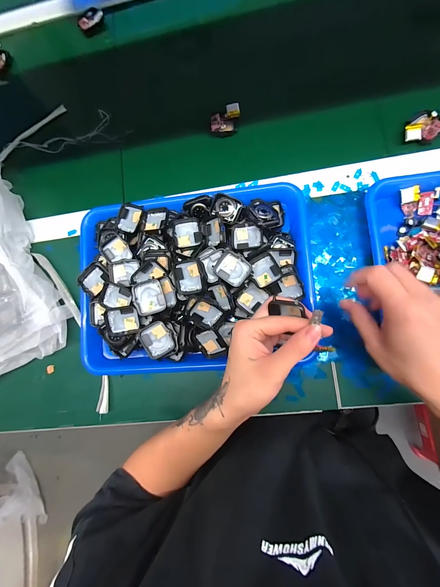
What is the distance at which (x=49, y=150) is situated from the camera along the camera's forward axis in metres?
0.427

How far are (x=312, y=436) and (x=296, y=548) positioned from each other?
0.137 meters

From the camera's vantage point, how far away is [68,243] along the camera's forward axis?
0.423 metres

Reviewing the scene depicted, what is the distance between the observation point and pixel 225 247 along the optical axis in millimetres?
330

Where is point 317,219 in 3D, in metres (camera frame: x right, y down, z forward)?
(0.141, -0.108, 0.350)

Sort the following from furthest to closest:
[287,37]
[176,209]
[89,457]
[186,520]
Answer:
[89,457] > [287,37] > [176,209] > [186,520]

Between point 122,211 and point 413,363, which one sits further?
point 122,211

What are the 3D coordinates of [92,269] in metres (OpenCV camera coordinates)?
(-0.184, -0.034, 0.349)

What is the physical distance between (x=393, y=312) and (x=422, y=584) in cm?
19.1

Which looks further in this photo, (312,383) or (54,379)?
(54,379)

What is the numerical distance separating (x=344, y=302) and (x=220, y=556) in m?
0.262

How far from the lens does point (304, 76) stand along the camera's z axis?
84.5 centimetres

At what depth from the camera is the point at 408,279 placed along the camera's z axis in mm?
225

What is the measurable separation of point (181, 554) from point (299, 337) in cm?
21.1

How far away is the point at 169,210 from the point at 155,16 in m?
0.415

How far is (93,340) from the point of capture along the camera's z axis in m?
0.358

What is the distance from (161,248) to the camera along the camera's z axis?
33.7 centimetres

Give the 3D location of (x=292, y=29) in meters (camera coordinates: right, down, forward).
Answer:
(0.223, -0.816, 0.745)

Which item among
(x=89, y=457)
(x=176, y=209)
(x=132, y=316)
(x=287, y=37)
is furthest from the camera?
(x=89, y=457)

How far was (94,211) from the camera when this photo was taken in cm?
37.1

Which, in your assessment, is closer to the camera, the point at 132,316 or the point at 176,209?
the point at 132,316

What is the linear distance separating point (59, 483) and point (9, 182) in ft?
4.008

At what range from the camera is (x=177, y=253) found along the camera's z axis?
327 mm
